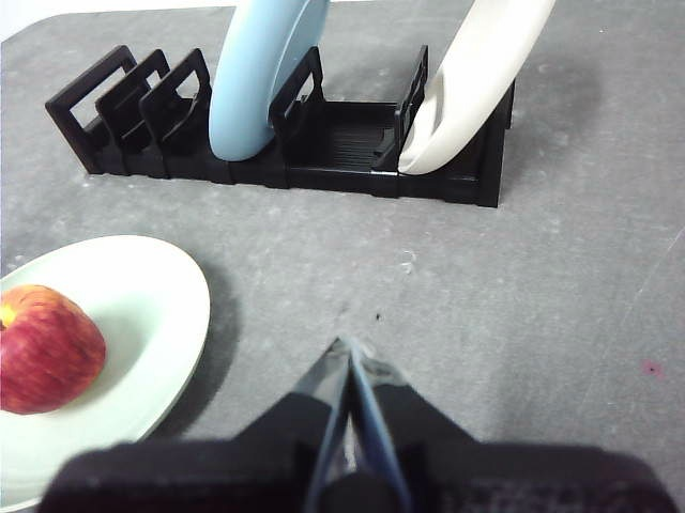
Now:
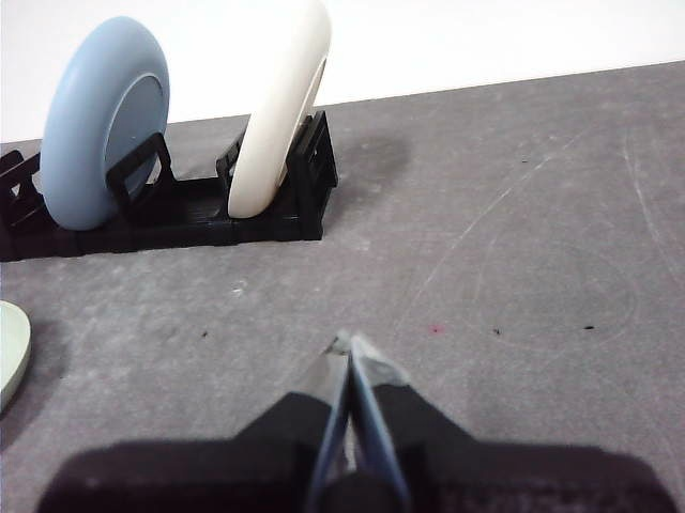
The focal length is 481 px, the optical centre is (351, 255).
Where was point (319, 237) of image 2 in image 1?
[495, 204]
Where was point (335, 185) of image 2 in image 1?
[509, 127]
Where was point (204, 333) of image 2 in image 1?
[377, 316]
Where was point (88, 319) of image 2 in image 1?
[253, 271]
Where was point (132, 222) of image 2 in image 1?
[287, 158]
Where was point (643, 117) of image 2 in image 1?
out of view
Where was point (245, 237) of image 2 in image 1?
[409, 192]
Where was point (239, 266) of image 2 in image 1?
[404, 230]
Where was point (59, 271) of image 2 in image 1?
[213, 202]
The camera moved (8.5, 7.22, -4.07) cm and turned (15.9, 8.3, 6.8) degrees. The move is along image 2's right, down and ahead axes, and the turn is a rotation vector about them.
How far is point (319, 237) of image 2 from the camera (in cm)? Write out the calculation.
Match in image 1: (495, 204)
Lens distortion: small
Corrected for the turn = (495, 204) rotated by (-15.9, -8.3, -6.8) degrees = (423, 326)
Shift in x = 423 - 319 = 104 px
Pixels from centre = 423 - 351 = 72 px
Depth = (focal length * move right - pixels from centre * move ahead) / shift = (481 * 8.5 - 72 * (-4.07)) / 104 = (4088.5 - (-293.04)) / 104 = 4381.54 / 104 = 42.1 cm
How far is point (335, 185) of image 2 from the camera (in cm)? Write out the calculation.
Match in image 1: (509, 127)
Lens distortion: small
Corrected for the turn = (509, 127) rotated by (-15.9, -8.3, -6.8) degrees = (423, 253)
Shift in x = 423 - 335 = 88 px
Pixels from centre = 423 - 351 = 72 px
Depth = (focal length * move right - pixels from centre * move ahead) / shift = (481 * 8.5 - 72 * (-4.07)) / 88 = (4088.5 - (-293.04)) / 88 = 4381.54 / 88 = 49.8 cm
